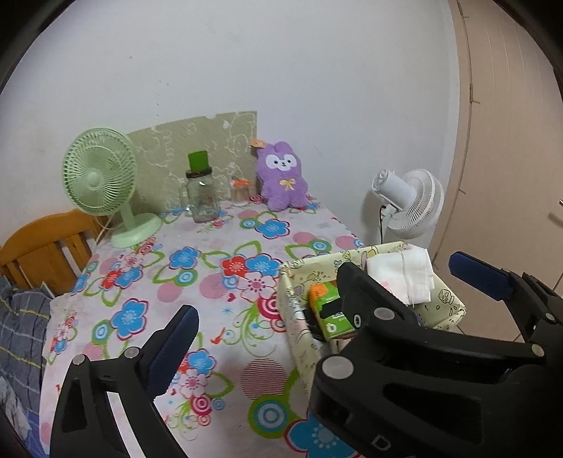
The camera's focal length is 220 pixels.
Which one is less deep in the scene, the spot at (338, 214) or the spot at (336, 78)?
The spot at (336, 78).
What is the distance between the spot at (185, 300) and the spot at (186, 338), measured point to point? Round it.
0.27 m.
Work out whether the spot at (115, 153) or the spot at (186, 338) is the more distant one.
The spot at (115, 153).
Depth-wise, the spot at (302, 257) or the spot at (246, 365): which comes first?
The spot at (246, 365).
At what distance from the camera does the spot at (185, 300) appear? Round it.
0.33 m.
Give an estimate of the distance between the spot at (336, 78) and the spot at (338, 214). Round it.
0.53 m.
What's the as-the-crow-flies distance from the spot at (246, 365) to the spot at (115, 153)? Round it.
0.47 m.
